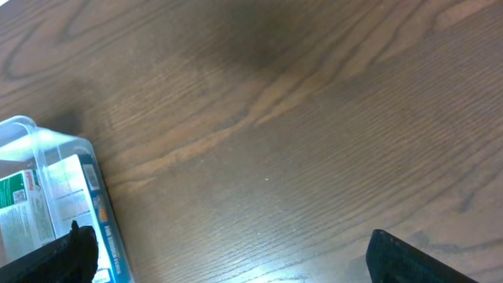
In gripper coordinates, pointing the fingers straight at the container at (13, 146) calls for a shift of 26.5 centimeters left and 6.1 centimeters down.
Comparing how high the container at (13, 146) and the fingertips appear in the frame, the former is higher.
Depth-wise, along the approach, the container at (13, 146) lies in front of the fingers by 22.6 centimeters.
